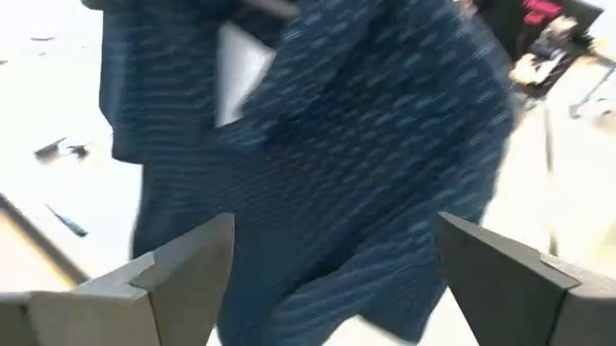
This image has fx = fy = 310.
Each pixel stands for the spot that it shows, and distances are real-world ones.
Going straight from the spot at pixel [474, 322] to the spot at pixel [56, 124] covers 226 cm.
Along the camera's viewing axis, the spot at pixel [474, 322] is 8 cm out.
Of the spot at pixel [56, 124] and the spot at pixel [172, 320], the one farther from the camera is the spot at pixel [56, 124].
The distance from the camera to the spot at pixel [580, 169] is 302 cm.
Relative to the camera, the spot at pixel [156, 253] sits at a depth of 7 cm.
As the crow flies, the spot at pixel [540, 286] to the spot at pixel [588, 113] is 551 cm.
